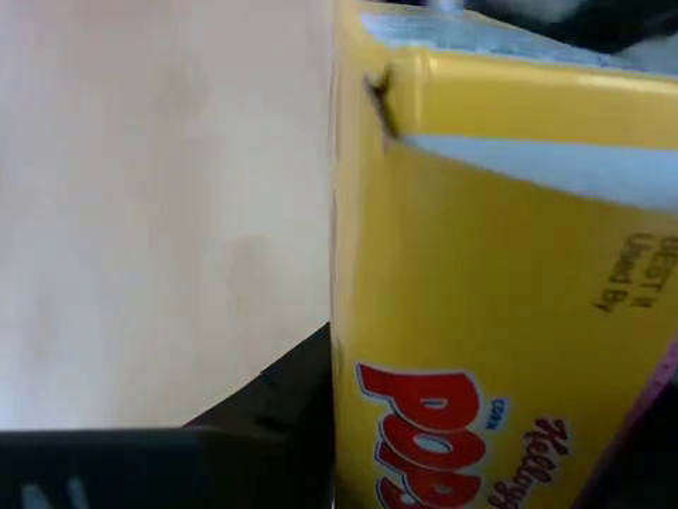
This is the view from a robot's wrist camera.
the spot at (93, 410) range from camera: 18 cm
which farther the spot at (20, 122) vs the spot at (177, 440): the spot at (20, 122)
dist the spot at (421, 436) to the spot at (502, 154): 4 cm
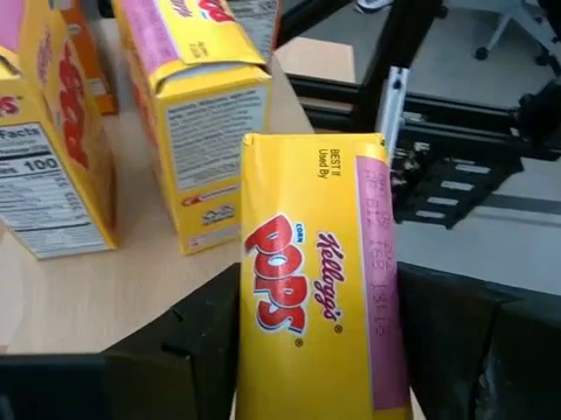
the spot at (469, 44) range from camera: 202 cm
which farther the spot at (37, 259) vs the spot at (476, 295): the spot at (37, 259)
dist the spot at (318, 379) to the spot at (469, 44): 237 cm
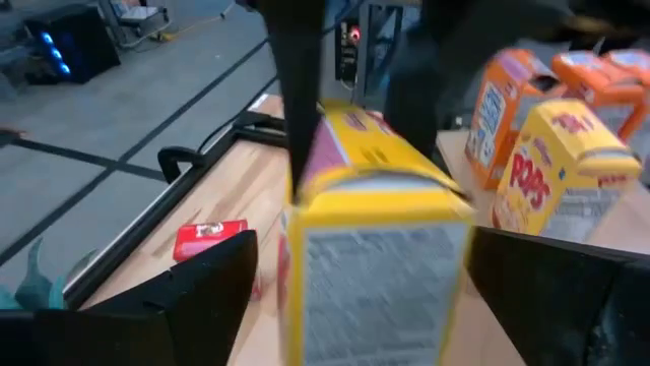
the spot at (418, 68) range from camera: 12 cm
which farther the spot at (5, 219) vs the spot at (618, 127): the spot at (5, 219)
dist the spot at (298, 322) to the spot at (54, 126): 285 cm
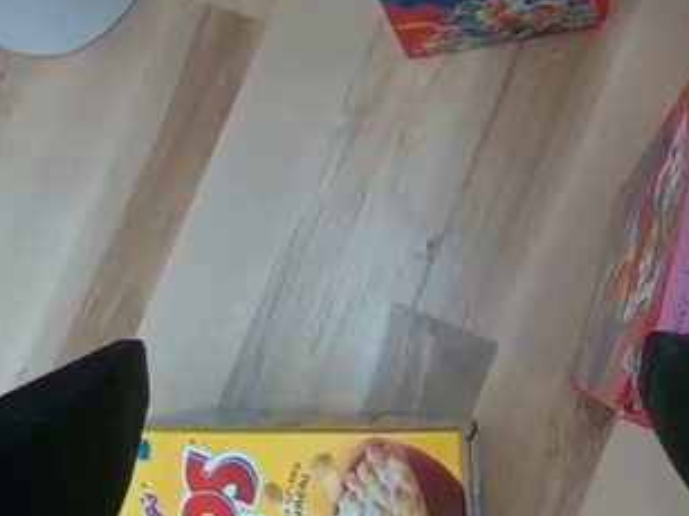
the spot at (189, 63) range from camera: 30 cm
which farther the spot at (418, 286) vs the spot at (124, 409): the spot at (418, 286)
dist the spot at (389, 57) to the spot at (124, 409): 21 cm
